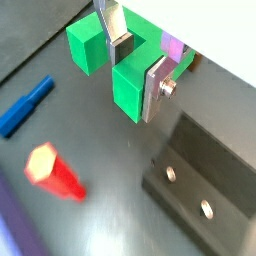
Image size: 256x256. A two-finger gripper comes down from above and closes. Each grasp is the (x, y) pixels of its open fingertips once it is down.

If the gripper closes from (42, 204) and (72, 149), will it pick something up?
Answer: Yes

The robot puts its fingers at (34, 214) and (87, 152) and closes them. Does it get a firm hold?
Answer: Yes

